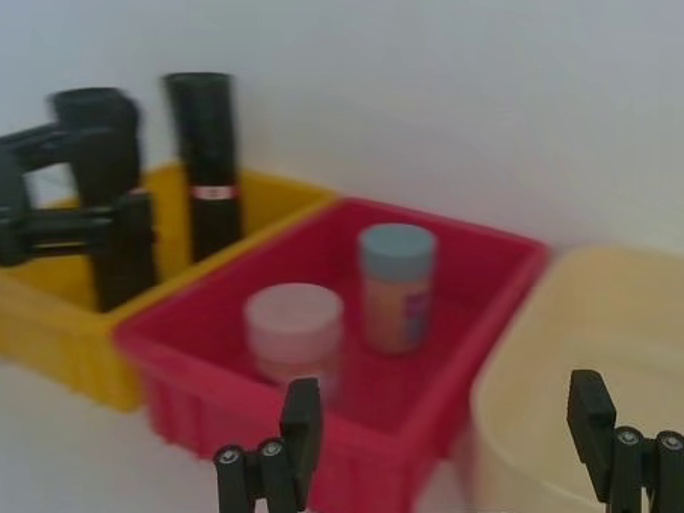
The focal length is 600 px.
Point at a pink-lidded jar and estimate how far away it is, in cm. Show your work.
Location: (293, 319)
Opposite edges: (249, 338), (340, 342)
Apparent span = √((340 - 249)² + (342 - 338)²) = 91 px
Physical span ≈ 4.6 cm
Distance = focal length · physical span / apparent span = 600 · 4.6 / 91 = 30.3 cm
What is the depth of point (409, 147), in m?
0.474
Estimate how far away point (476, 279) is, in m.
0.450
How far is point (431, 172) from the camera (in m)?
0.474
